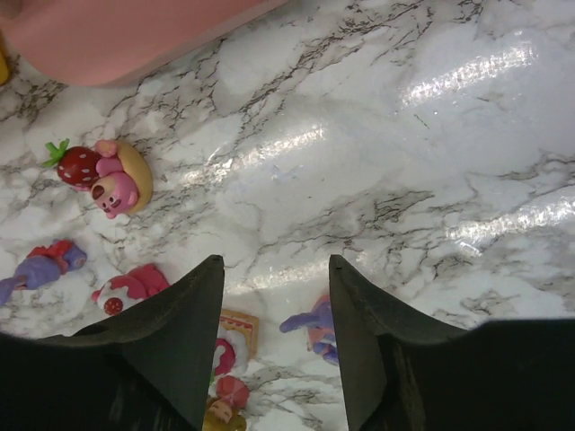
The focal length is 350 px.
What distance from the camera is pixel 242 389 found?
31.5 cm

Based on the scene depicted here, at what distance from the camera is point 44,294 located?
368 mm

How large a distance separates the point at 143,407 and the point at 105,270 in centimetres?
30.8

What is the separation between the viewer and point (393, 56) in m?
0.223

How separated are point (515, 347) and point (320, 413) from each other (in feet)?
1.017

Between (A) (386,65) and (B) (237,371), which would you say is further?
(B) (237,371)

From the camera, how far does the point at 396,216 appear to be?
0.245 m

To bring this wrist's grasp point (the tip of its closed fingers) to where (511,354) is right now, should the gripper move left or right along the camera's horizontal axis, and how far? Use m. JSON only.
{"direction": "right", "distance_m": 0.026}

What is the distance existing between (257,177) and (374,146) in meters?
0.089

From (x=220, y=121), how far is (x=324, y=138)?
0.267 feet

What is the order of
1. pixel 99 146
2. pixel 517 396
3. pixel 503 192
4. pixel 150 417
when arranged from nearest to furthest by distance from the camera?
1. pixel 517 396
2. pixel 150 417
3. pixel 503 192
4. pixel 99 146

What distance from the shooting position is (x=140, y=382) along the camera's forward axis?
61 mm

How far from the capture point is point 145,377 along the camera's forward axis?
0.063 m

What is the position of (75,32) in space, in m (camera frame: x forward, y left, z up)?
(0.254, 0.157, 0.135)

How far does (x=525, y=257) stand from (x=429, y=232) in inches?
2.42

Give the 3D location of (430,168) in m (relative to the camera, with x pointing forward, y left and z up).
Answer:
(0.232, -0.093, 0.032)

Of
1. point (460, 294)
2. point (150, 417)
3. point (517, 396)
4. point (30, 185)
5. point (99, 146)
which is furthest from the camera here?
point (30, 185)

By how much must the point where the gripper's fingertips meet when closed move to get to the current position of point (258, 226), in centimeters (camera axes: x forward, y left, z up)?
(12.9, 1.9, 1.2)

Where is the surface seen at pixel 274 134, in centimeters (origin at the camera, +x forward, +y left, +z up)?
(25.7, 1.1, 6.1)

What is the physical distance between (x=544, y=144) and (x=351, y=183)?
11.9 cm

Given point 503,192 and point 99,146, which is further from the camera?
point 99,146

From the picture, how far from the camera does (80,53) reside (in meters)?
0.256

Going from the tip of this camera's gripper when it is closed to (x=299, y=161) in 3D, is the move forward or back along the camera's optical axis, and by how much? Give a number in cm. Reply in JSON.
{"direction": "forward", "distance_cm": 10.7}

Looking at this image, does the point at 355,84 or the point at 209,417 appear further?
the point at 209,417

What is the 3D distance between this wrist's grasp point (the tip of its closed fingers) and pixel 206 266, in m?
0.031

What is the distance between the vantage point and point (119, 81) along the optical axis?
257 millimetres

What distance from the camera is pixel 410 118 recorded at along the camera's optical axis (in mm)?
229
